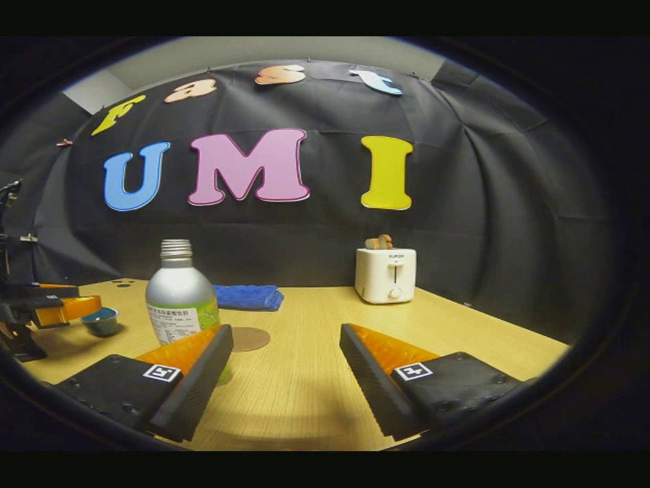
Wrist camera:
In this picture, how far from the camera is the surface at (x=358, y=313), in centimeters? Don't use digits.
forty-five centimetres

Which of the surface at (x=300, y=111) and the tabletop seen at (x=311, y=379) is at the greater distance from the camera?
the surface at (x=300, y=111)

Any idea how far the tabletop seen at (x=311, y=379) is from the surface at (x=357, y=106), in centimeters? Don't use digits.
eighty-two centimetres

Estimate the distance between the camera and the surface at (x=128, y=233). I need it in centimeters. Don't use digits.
fifty-one centimetres

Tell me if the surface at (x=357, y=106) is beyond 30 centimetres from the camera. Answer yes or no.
yes

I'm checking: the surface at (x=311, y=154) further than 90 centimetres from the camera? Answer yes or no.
no

